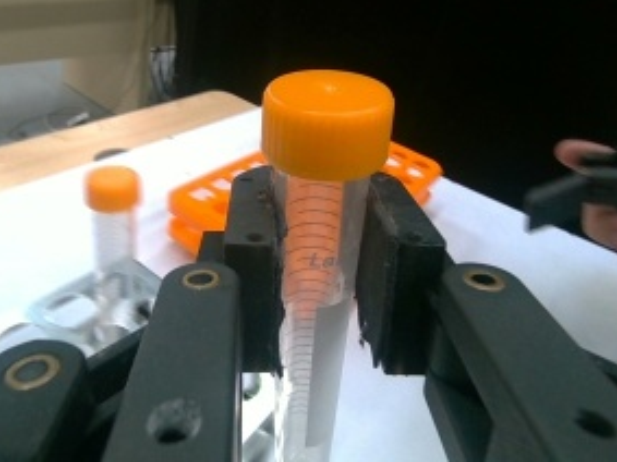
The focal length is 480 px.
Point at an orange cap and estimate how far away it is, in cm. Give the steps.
Location: (328, 125)
Opposite edges: (262, 126), (391, 126)
Apparent span = 391 - 262 = 129 px
Actual span ≈ 2.3 cm
Depth = focal length * actual span / apparent span = 480 * 2.3 / 129 = 8.6 cm
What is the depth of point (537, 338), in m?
0.060
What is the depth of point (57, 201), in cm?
37.3
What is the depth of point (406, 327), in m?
0.082
